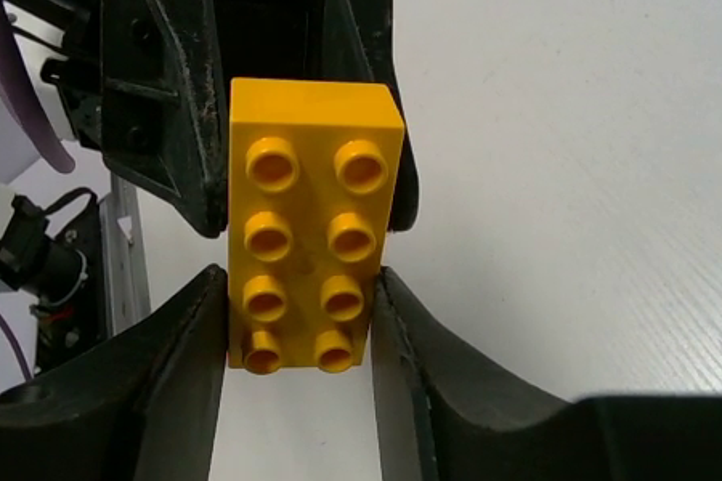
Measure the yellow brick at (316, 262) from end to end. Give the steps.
Real size ≈ 6.2 cm
Opposite edges: (316, 82), (316, 366)
Apparent size = 366 - 82 = 284 px
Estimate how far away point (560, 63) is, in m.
0.50
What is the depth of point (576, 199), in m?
0.43
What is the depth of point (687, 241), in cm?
37.8
